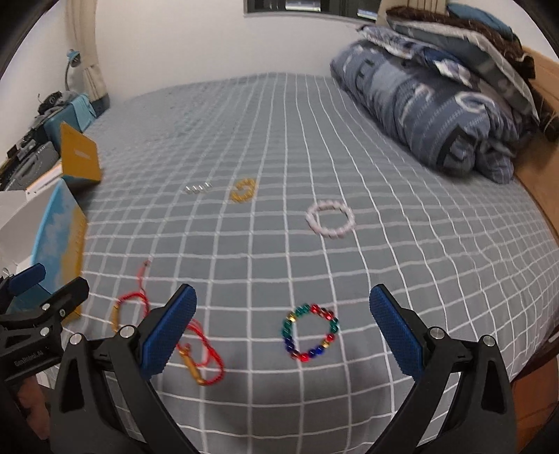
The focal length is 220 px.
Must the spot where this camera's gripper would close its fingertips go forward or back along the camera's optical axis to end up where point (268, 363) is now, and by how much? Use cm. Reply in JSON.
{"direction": "forward", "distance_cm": 5.6}

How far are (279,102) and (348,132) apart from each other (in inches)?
13.63

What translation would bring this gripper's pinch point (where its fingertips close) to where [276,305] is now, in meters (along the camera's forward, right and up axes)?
(0.104, -0.012, -0.052)

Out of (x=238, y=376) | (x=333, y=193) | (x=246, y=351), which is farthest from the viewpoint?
(x=333, y=193)

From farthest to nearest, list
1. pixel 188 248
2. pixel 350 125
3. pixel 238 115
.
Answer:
pixel 238 115, pixel 350 125, pixel 188 248

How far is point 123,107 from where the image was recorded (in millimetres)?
830

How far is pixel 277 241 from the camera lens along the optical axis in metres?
0.29

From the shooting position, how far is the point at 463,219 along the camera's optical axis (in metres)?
0.31

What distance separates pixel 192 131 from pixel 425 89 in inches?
27.02

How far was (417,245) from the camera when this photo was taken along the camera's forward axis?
0.28 m

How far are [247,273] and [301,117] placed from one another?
1.922 feet

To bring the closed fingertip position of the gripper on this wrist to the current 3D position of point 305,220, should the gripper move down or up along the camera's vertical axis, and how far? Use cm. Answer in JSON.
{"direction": "up", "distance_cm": 4.7}

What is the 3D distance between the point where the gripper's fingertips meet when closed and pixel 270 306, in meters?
0.12

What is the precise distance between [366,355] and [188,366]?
0.19m

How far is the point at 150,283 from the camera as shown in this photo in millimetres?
239

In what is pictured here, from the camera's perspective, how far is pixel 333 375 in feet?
0.58

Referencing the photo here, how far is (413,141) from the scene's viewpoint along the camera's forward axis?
1.523ft

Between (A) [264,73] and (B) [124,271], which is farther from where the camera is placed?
(A) [264,73]

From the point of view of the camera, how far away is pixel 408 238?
290mm

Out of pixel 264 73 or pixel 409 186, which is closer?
pixel 409 186

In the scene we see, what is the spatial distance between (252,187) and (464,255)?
0.39 meters

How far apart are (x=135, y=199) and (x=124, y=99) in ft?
3.92

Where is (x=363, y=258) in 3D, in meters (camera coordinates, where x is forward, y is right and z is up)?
(0.273, 0.104, -0.042)

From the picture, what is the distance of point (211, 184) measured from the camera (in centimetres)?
38.5

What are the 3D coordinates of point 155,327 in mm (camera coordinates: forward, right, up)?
(67, -51, -40)

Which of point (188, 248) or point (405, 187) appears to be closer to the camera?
point (188, 248)

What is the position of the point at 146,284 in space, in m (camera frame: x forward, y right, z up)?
(0.238, -0.186, -0.076)
